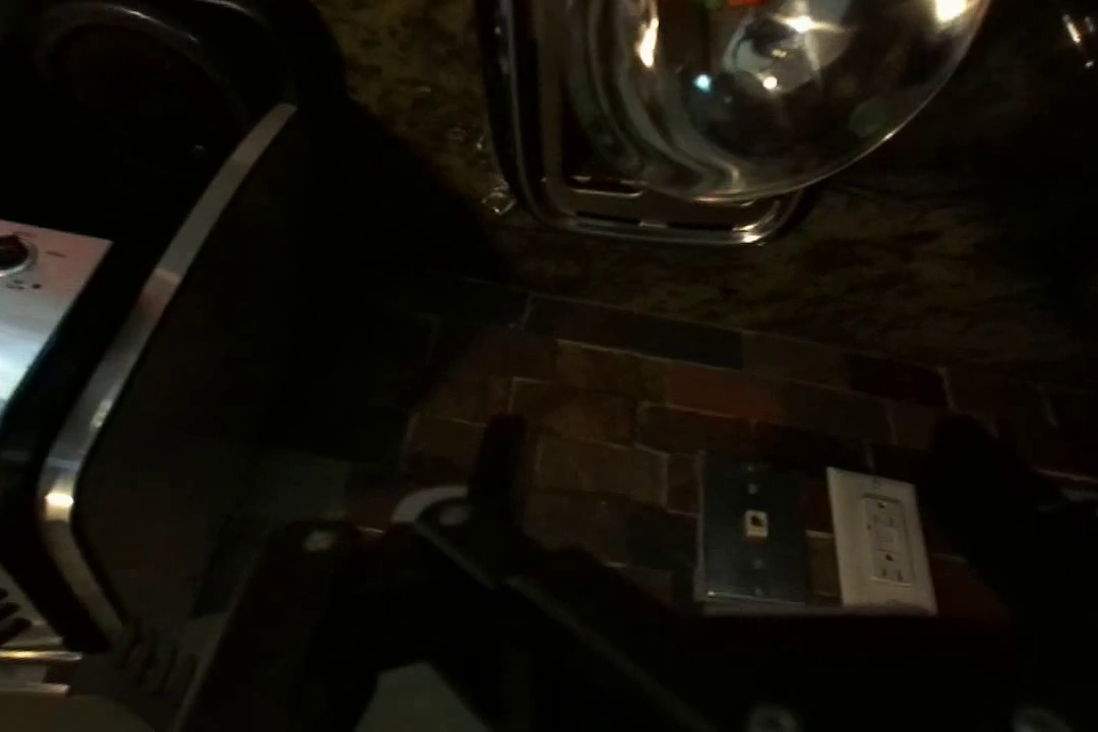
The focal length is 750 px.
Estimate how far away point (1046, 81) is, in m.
0.47
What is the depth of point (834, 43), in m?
0.23
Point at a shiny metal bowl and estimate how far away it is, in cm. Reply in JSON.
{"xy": [737, 95], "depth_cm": 23.8}
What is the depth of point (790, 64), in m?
0.23
